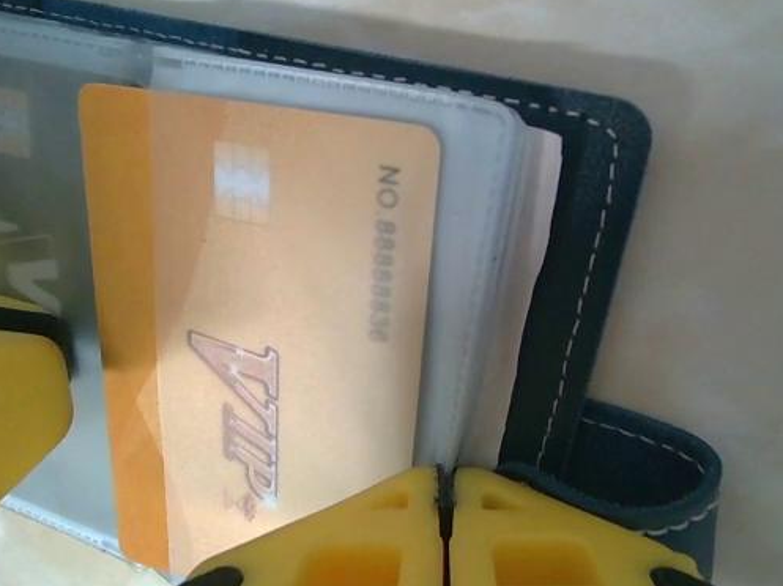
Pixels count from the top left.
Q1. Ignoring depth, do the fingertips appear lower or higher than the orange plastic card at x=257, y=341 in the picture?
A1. Lower

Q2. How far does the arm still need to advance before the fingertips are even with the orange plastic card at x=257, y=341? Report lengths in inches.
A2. Approximately 0.3 inches

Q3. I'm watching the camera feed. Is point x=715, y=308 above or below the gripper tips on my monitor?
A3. Above

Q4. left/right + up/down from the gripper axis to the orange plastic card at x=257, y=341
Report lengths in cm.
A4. Left: 2.8 centimeters and up: 2.4 centimeters

